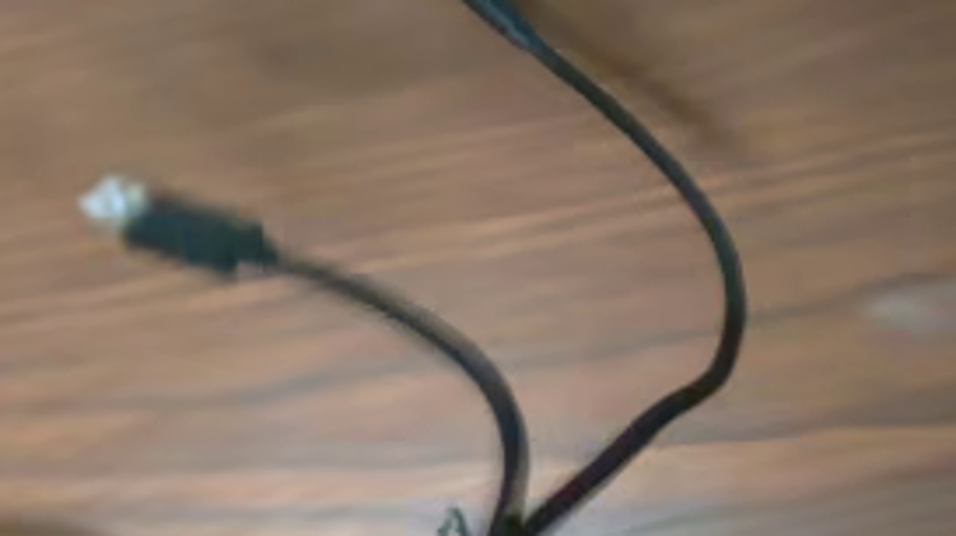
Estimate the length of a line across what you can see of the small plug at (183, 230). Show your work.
Real span ≈ 5.9 cm
Endpoints: (82, 196), (274, 262)
Apparent span = √((274 - 82)² + (262 - 196)²) = 203 px
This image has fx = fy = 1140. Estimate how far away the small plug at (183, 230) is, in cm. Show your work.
Depth = focal length × real span / apparent span = 1140 × 5.9 / 203 = 33.1 cm
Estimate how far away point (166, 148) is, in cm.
32.1
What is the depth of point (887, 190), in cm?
29.7
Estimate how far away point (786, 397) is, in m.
0.30
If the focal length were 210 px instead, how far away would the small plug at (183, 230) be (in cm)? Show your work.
Depth = focal length × real span / apparent span = 210 × 5.9 / 203 = 6.1 cm
